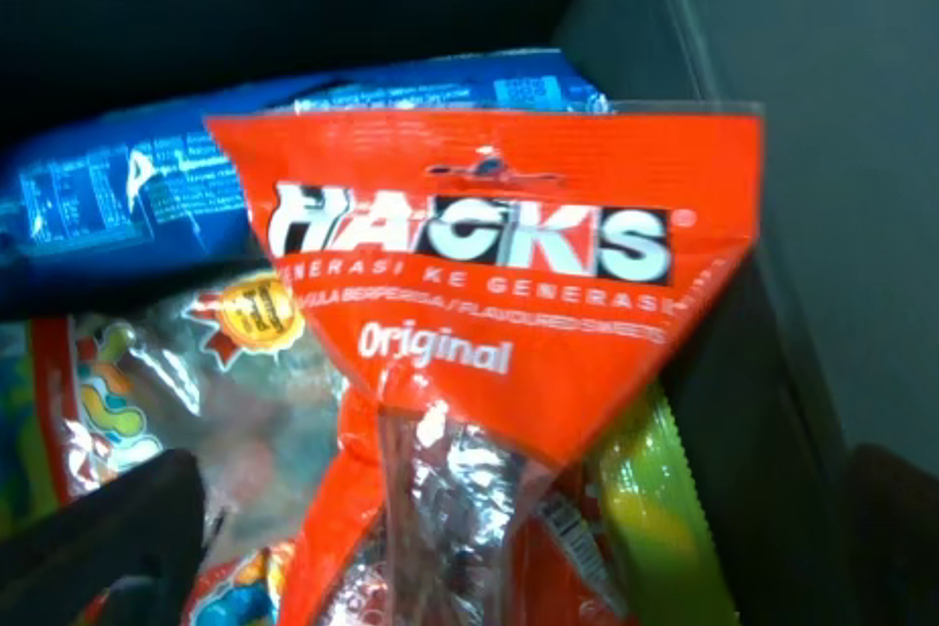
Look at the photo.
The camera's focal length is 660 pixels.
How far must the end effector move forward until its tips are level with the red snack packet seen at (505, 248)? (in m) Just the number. 0.056
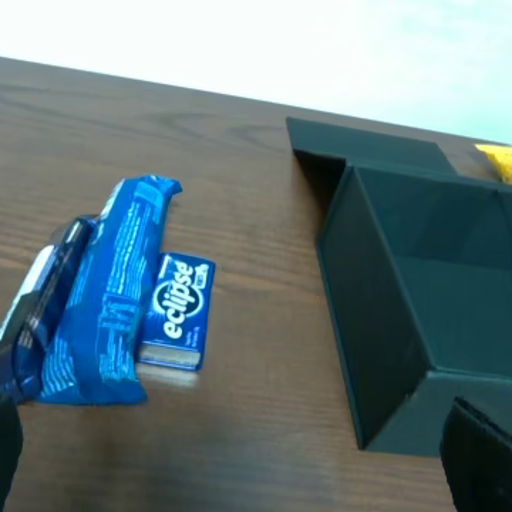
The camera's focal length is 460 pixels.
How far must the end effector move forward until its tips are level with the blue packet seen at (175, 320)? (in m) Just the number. 0.160
